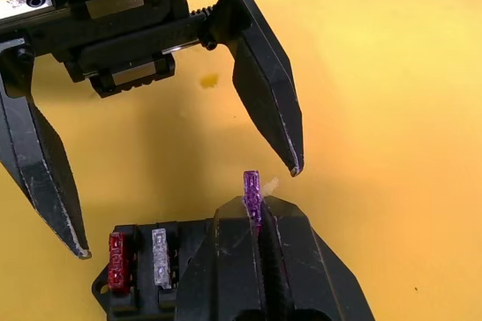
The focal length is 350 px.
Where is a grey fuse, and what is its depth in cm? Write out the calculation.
Pixel: (162, 277)
Edge pixels: (159, 228), (162, 286)
Size in pixels = sqrt((162 - 159)^2 + (286 - 228)^2) = 58 px
Physical size ≈ 2.2 cm
Distance = focal length * physical size / size in pixels = 350 * 2.2 / 58 = 13.3 cm
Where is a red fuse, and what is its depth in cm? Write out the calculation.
Pixel: (119, 284)
Edge pixels: (118, 232), (118, 292)
Size in pixels = 292 - 232 = 60 px
Physical size ≈ 2.2 cm
Distance = focal length * physical size / size in pixels = 350 * 2.2 / 60 = 12.8 cm
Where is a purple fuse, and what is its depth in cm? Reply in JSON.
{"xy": [252, 198], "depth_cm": 9.4}
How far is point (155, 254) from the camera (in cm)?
13.2
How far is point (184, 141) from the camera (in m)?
0.18
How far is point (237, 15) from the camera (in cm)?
13.6
